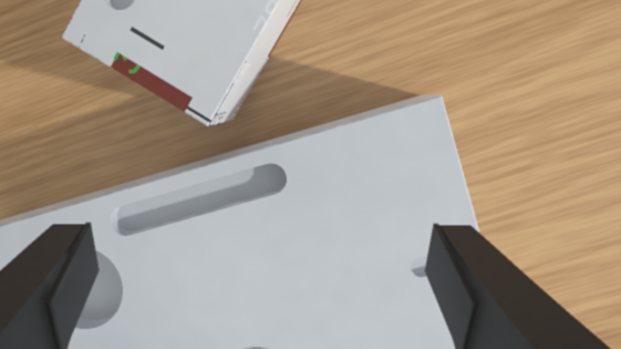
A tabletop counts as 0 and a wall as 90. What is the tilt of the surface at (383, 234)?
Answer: 0 degrees
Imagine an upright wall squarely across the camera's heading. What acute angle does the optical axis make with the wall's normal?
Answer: 81 degrees
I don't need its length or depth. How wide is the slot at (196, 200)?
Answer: 12 mm
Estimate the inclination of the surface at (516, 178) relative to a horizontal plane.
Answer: 0 degrees
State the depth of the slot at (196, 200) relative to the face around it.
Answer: 7 mm
